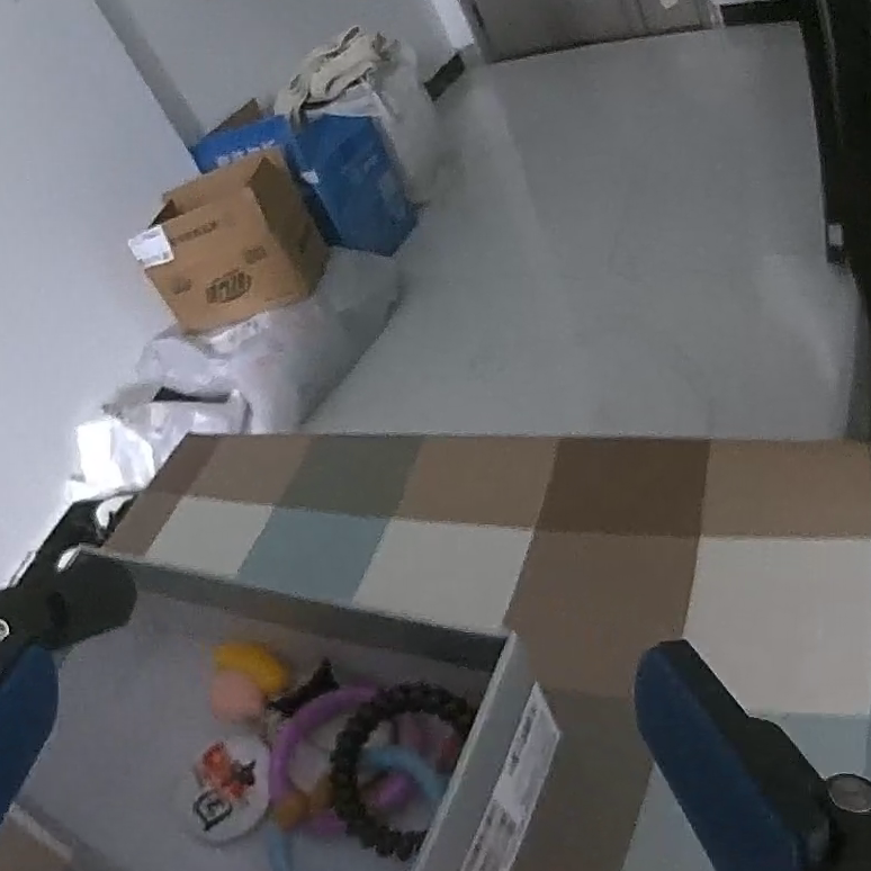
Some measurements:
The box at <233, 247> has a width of 290 mm.
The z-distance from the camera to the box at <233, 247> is 1077 mm.
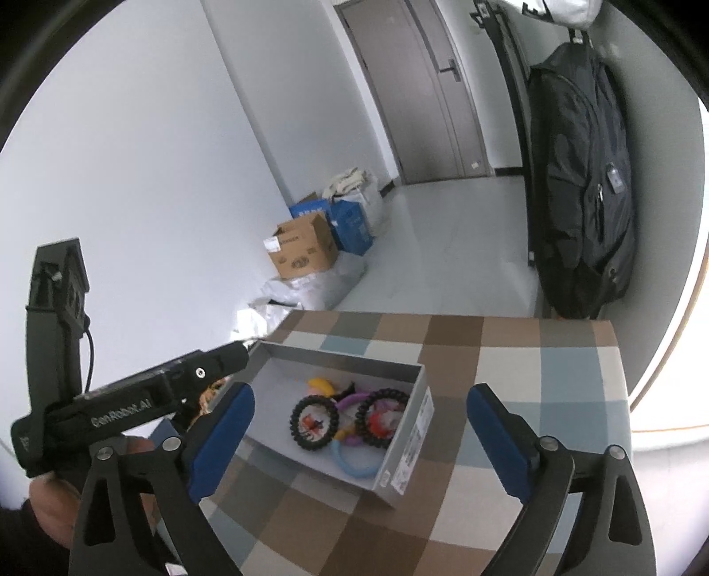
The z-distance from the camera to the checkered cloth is 172 mm.
